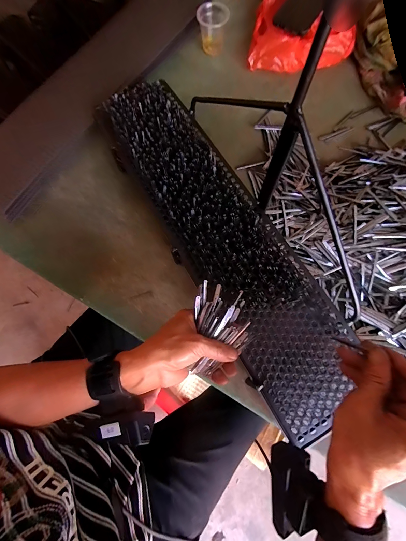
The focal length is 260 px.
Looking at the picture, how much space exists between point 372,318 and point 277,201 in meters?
0.24

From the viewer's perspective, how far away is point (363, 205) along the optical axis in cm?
43.1

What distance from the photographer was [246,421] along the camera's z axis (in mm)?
428

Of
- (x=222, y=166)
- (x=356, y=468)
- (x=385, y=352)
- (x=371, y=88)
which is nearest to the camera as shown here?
(x=356, y=468)

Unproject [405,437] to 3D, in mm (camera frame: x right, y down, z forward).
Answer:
(145, 119, 184)

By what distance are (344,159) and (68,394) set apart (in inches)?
23.09

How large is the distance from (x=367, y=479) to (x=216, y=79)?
70.5 cm

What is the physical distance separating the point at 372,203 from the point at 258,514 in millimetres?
972

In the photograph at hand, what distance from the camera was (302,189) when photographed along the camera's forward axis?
460mm

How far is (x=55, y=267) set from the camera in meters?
0.43

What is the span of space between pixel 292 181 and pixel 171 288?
0.29 metres

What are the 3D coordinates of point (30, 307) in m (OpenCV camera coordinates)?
(-0.668, 0.142, 0.998)

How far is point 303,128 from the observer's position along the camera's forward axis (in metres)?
0.24

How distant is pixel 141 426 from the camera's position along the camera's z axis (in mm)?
257

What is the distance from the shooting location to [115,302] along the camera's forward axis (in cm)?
42.8

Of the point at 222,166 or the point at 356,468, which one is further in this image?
the point at 222,166

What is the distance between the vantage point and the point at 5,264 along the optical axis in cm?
102.9

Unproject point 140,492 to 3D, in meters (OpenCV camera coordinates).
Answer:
(-0.085, 0.300, 0.348)

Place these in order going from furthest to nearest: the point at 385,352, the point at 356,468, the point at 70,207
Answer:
the point at 70,207
the point at 385,352
the point at 356,468

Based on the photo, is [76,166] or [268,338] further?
[76,166]

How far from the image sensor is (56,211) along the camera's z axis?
461 millimetres

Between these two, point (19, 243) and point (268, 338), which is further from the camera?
point (19, 243)

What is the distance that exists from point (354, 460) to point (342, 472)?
0.60 inches
